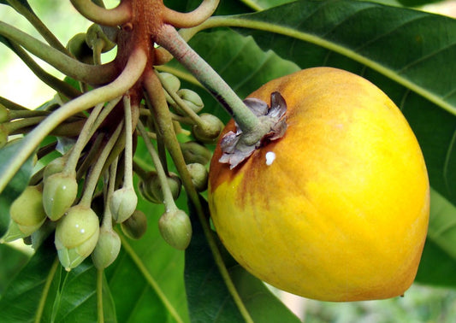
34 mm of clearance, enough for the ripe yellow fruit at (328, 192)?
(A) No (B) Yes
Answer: A
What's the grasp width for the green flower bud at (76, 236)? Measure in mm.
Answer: 12 mm
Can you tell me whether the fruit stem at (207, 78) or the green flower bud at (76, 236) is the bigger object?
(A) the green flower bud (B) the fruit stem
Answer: B
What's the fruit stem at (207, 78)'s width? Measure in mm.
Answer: 5 mm
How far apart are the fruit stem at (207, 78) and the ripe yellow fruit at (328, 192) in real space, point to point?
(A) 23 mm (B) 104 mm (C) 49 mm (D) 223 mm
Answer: C
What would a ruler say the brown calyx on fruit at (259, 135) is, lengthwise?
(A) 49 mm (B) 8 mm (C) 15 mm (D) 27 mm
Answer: D
